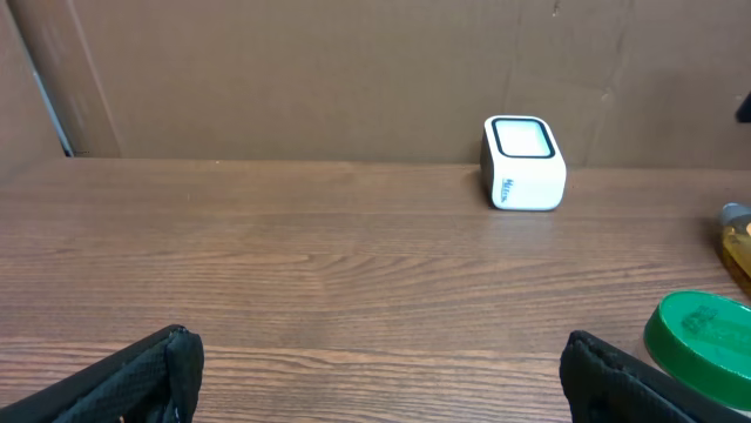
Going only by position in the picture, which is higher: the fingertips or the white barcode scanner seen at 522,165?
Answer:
In the picture, the white barcode scanner seen at 522,165 appears higher than the fingertips.
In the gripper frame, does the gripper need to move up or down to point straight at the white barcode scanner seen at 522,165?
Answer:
Go down.
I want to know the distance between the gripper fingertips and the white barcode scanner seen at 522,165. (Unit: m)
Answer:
It's 0.428 m.
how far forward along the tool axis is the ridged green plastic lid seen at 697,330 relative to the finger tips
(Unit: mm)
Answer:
91 mm in the pointing direction.
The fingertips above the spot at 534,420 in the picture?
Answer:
Yes.
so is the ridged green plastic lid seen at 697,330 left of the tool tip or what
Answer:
No
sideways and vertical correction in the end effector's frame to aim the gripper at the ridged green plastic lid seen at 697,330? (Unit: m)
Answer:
You'd move 0.182 m right and 0.081 m down.
